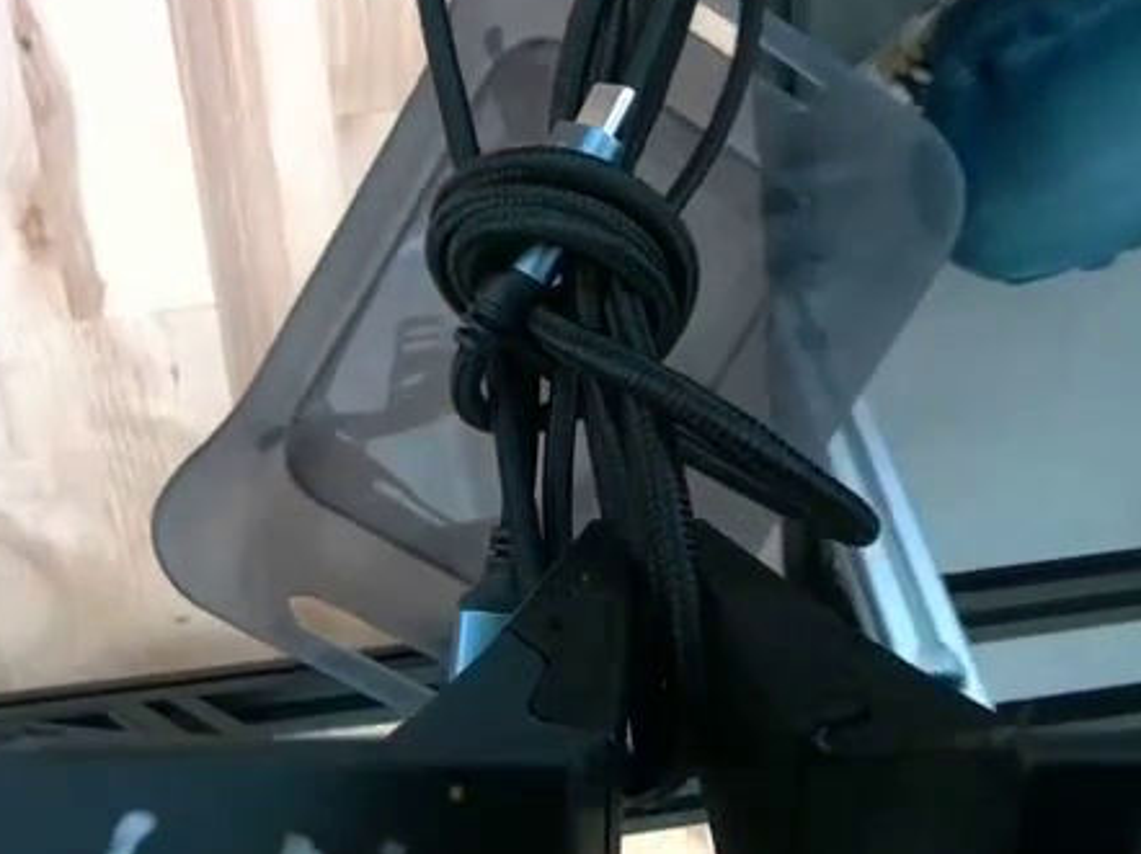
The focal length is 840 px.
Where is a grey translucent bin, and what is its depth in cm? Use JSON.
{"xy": [331, 506], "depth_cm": 29.9}
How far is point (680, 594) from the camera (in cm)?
8.6
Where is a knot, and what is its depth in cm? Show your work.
Pixel: (530, 197)
Endpoints: (444, 300), (693, 250)
Span in pixels = sqrt((693 - 444)^2 + (300 - 250)^2) = 254 px
True span: about 3.3 cm
Depth = focal length * true span / span in pixels = 840 * 3.3 / 254 = 10.9 cm
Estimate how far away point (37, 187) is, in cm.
26.9
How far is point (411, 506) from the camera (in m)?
0.301
